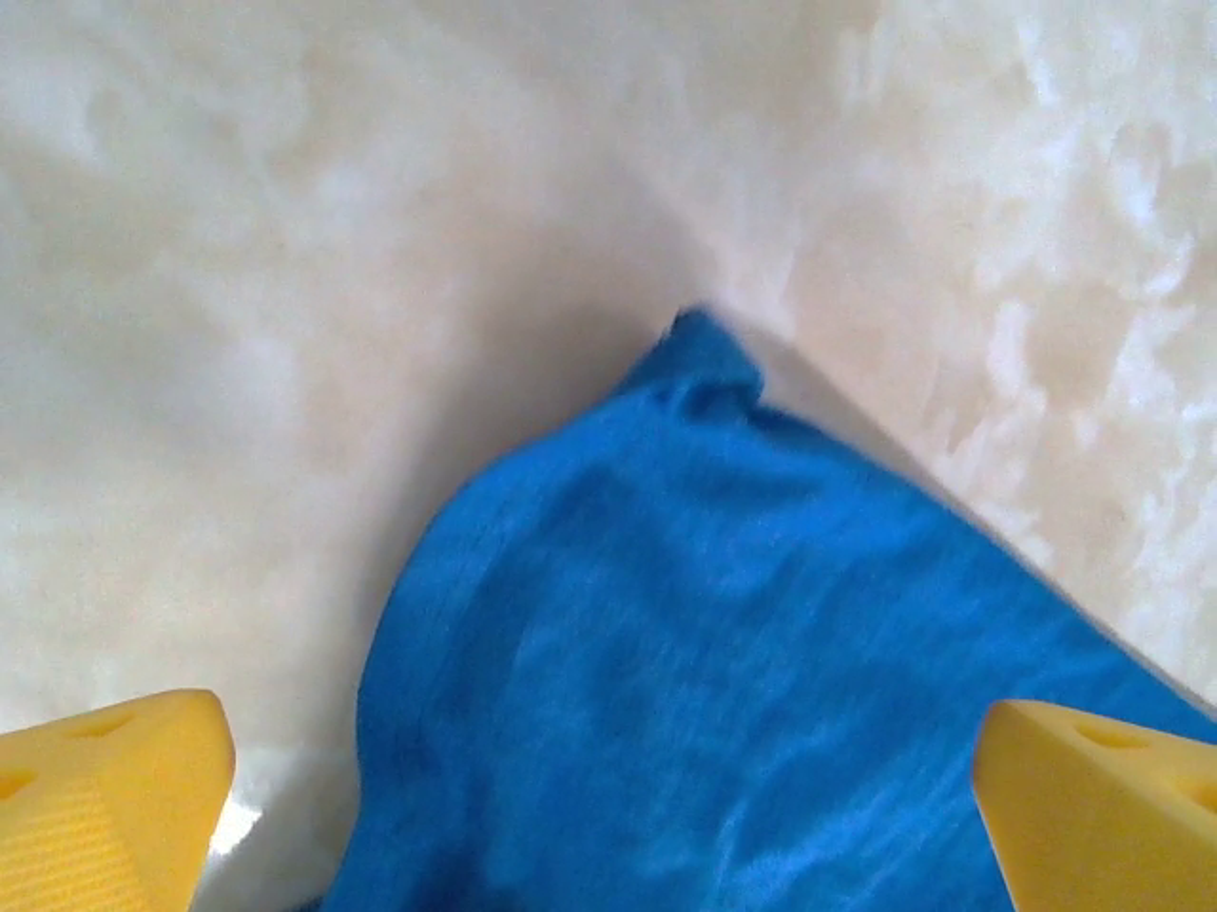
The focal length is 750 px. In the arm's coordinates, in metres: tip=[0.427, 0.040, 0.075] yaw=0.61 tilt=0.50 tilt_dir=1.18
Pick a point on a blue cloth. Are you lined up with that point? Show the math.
Blue cloth: at (691, 660)
Where the gripper would land: (479, 589)
Error right in the picture ~ 0.047 m
Error up in the picture ~ -0.025 m
Picture right, in the arm's axes = (cos(yaw), sin(yaw)) = (cos(0.61), sin(0.61)) = (0.820, 0.573)
Picture up, in the arm's axes = (-sin(yaw), cos(yaw)) = (-0.573, 0.820)
Move = error right * picture right + error up * picture up = 0.047 * (0.820, 0.573) + (-0.025) * (-0.573, 0.820) = (0.053, 0.006) m
Goal = tip + move = (0.427, 0.040) + (0.053, 0.006) = (0.480, 0.046) m
Length of the move = sqrt(0.053**2 + 0.006**2) = 0.053 m
Lined up (within 0.02 m)? 0.053 >= 0.02, so no
